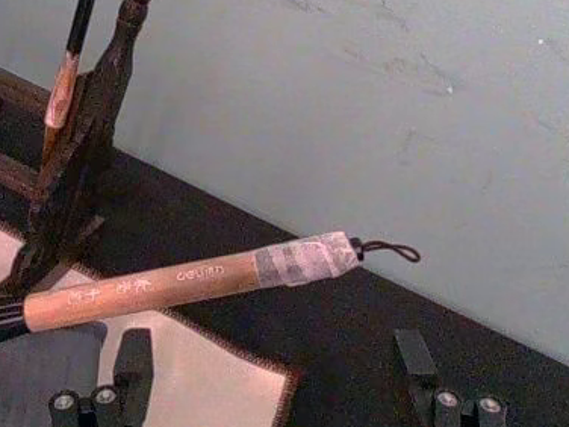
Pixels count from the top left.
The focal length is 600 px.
What is the distance between the camera and the spot at pixel (232, 276)? I'd say 20.1 centimeters.
What's the depth of the spot at pixel (324, 93) in this frame? The spot at pixel (324, 93) sits about 43.4 centimeters away.
I need to know which of the spot at pixel (536, 261) and the spot at pixel (133, 379) is farther from the camera. The spot at pixel (536, 261), by depth.
How far does the camera sit from the spot at pixel (548, 185)? Roughly 42.9 centimeters.
Estimate the true distance between the spot at pixel (548, 185) and the spot at pixel (232, 276). About 30.8 centimeters, straight-line.
